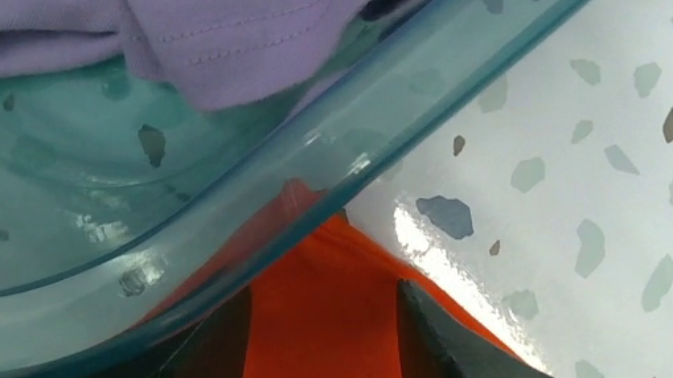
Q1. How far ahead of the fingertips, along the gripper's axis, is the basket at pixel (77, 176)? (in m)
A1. About 0.026m along the axis.

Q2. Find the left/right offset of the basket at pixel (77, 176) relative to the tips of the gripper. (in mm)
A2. Estimate: 71mm left.

